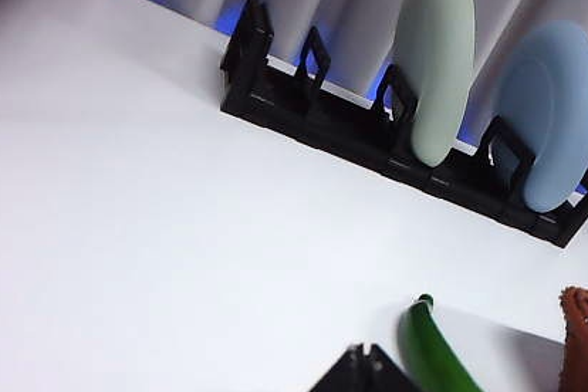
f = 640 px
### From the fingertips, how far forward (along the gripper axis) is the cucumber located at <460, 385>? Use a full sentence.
Moving straight along its axis, the tool tip reaches the level of the cucumber located at <460, 385> after 0.188 meters.

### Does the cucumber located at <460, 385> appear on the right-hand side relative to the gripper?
Yes.

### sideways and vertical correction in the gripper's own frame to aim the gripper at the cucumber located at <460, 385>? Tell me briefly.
You'd move 0.053 meters right and 0.129 meters down.

